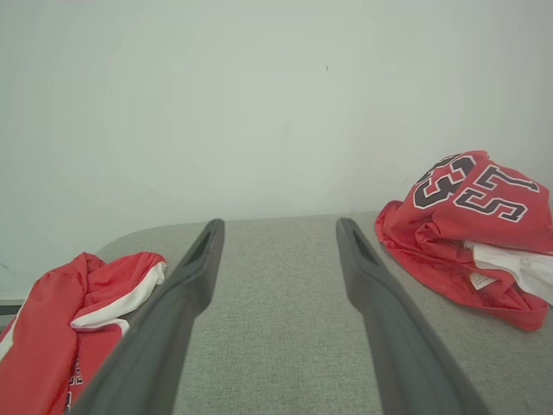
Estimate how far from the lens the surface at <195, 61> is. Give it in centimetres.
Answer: 53.3
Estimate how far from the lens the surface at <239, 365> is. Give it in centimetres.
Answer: 23.8
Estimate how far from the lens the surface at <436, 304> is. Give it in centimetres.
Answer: 27.8
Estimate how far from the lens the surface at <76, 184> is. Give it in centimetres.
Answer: 61.5
